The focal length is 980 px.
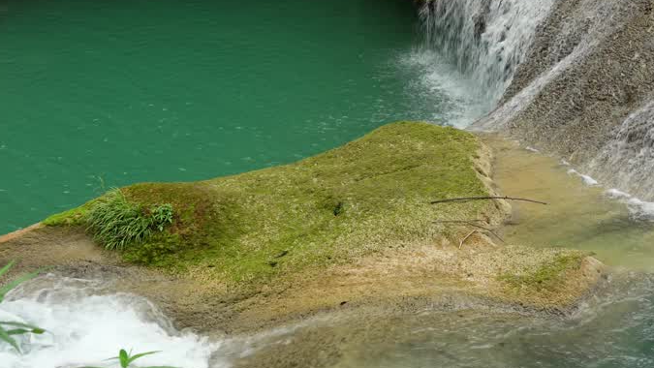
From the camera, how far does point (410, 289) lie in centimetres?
617

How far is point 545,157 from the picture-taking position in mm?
8394

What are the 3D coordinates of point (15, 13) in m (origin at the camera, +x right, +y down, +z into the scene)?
(-4.65, -2.56, 15.00)

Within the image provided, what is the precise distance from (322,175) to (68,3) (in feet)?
28.9

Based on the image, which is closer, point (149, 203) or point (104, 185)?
point (149, 203)

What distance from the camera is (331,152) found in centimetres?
852

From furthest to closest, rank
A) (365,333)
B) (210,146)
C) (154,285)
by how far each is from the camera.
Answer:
(210,146)
(154,285)
(365,333)

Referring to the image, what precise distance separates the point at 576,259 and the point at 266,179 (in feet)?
8.96

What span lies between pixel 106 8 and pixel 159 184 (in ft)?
27.2

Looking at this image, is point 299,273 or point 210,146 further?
point 210,146

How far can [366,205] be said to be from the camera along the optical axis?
288 inches

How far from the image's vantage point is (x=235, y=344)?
19.7 ft

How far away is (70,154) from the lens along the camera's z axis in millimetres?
10329

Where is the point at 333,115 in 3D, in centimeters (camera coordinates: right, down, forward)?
(8, -76, 1097)

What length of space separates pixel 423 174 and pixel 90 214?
2.54 m

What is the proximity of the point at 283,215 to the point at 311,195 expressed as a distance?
1.13 feet

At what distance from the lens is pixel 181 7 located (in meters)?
15.0

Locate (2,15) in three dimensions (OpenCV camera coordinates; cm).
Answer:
(-484, -253, 1494)

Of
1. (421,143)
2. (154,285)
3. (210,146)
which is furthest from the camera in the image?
(210,146)

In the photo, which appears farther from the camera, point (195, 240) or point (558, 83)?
point (558, 83)

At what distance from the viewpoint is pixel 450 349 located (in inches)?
217

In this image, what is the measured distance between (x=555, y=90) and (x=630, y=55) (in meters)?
0.74

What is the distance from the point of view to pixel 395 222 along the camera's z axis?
7.02m
